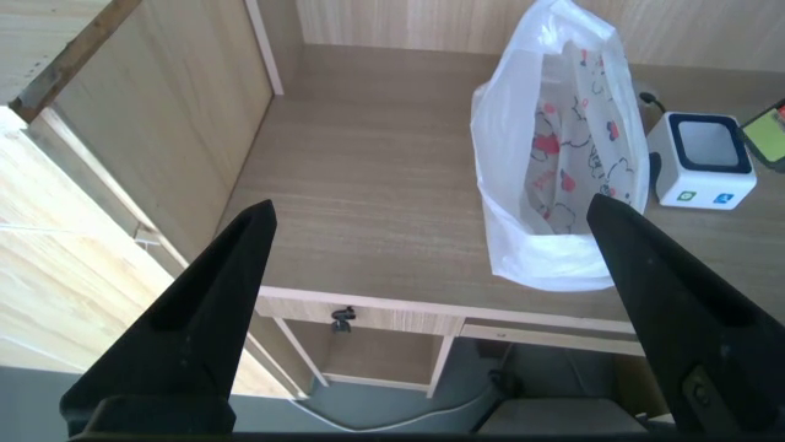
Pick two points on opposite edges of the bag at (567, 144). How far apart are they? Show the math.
True size ≈ 16.6 cm
Edges: (475, 156), (645, 135)
Size in pixels = sqrt((645 - 475)^2 + (156 - 135)^2) = 171 px
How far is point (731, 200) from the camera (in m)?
0.490
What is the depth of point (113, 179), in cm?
32.2
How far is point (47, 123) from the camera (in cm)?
26.5
